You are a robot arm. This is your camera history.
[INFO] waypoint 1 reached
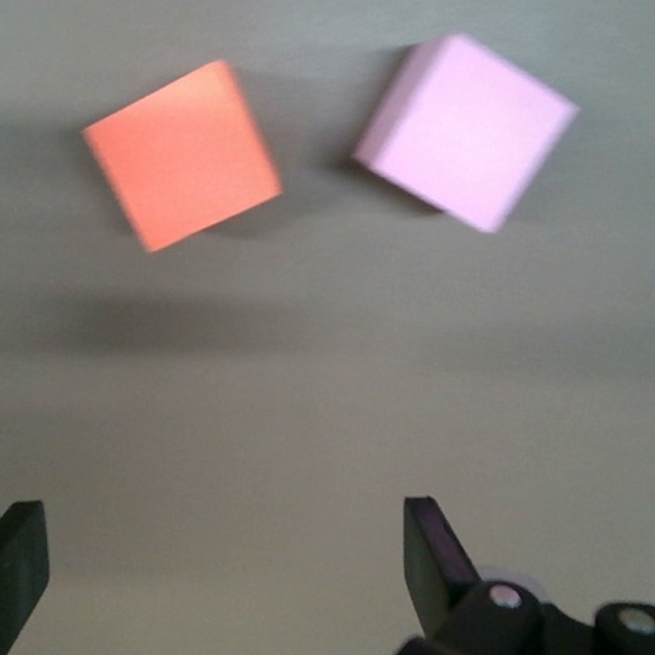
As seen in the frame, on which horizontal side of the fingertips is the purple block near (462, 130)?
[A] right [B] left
A

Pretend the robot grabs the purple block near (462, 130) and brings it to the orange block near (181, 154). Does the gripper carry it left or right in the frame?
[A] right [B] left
B

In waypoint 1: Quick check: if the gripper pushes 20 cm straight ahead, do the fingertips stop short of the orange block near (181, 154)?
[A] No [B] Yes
A

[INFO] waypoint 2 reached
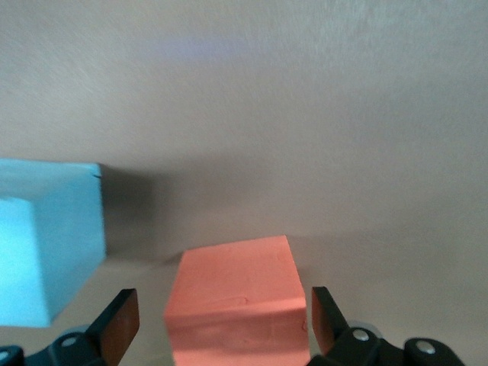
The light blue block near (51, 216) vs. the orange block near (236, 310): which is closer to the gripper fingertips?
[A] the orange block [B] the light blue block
A

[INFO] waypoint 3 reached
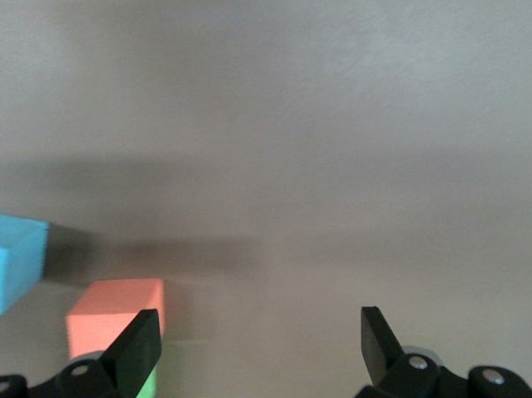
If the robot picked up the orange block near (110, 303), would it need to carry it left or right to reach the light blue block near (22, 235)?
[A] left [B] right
A

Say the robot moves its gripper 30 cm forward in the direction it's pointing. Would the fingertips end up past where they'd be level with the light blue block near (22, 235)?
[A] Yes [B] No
A

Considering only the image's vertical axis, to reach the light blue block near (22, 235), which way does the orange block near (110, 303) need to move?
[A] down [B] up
B

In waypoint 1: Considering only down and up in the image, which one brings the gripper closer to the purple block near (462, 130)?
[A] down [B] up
B

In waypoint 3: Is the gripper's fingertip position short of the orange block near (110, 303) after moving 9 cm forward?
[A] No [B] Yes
B

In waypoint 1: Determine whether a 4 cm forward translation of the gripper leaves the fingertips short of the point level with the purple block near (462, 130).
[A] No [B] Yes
B

